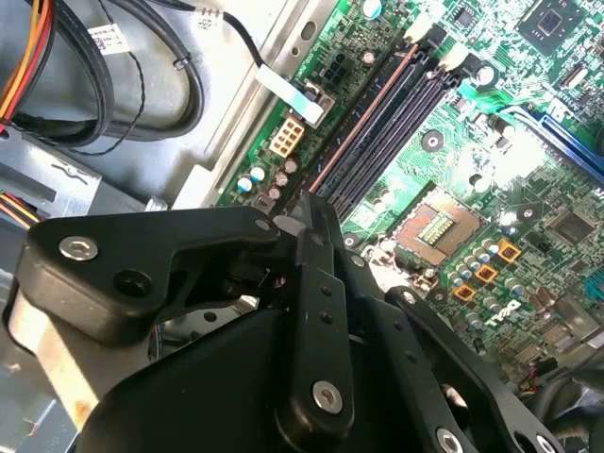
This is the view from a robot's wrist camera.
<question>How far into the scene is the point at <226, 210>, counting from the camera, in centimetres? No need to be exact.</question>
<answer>Its depth is about 11 cm.</answer>
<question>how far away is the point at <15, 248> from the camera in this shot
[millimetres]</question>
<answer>The point at <15, 248> sits about 207 mm away.</answer>
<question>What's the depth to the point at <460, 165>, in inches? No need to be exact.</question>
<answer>I'd say 8 in.</answer>
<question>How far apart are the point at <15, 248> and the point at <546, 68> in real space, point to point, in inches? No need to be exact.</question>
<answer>About 12 in.</answer>
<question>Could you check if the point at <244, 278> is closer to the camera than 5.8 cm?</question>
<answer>Nope</answer>
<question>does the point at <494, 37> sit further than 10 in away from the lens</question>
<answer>Nope</answer>
